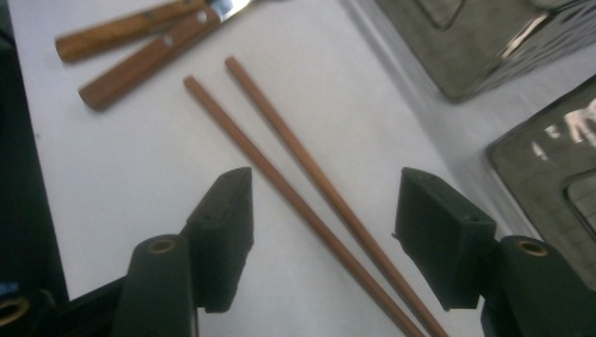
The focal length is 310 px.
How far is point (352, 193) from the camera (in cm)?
17.7
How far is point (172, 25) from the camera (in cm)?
20.4
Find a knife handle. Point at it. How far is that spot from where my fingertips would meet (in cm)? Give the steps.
Where the fingertips would meet: at (321, 186), depth ≈ 11.2 cm
Knife handle: at (106, 89), depth ≈ 18.1 cm
Forward = object depth − fingertip depth = 18.1 − 11.2 = 6.9 cm
Right of the fingertips ≈ -12.3 cm
Down from the fingertips ≈ -5.4 cm
Total distance = √(forward² + right² + down²) = √(6.9² + (-12.3)² + (-5.4)²) = 15.1 cm
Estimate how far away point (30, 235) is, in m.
0.179
